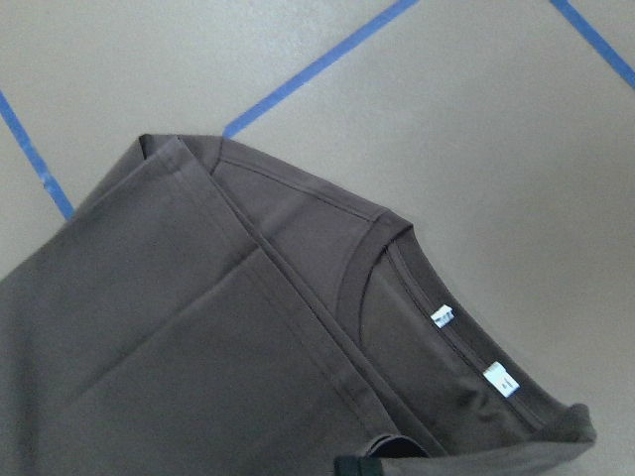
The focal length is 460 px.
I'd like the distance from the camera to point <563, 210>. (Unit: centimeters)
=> ~31.2 cm
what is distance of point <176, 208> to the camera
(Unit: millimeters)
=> ~347 mm
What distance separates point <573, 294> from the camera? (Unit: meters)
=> ~0.303 m
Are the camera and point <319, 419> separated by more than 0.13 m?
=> Yep
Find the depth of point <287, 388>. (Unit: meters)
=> ~0.313 m
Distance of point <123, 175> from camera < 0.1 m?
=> Nope
